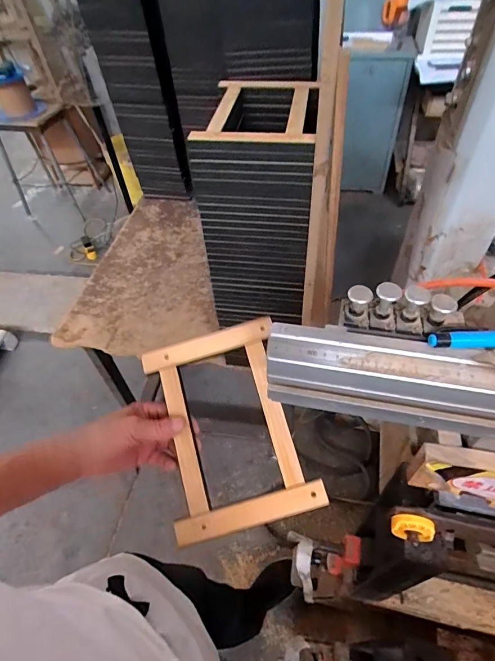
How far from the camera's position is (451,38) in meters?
2.189

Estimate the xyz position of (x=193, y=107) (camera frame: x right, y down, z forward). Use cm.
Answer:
(-19.0, -78.5, 135.7)

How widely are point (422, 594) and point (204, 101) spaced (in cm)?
154.7

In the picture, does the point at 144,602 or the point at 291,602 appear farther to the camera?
the point at 291,602

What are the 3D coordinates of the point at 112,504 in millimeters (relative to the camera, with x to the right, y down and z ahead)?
(-523, 671, 1488)

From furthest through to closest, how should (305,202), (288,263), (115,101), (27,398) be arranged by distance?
(27,398), (115,101), (288,263), (305,202)

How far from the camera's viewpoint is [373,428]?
160.9cm

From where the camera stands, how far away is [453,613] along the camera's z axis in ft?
2.623

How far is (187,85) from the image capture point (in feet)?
4.163

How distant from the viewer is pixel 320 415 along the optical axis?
1.626 metres

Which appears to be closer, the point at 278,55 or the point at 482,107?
the point at 482,107

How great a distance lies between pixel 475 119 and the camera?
2.219 ft

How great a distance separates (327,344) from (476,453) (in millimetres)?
221

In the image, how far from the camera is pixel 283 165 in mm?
559

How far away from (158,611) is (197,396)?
1543 millimetres

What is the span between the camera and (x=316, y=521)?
54.96 inches

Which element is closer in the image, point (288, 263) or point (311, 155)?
point (311, 155)

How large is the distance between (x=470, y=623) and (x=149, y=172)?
175.9 cm

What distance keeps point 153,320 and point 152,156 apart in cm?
78.5

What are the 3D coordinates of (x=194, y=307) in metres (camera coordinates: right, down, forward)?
(-0.165, -0.073, 1.195)

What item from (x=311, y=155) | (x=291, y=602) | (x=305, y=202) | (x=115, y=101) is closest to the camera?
(x=311, y=155)

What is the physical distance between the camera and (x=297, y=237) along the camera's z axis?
0.661 metres

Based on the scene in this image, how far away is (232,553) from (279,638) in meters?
0.278
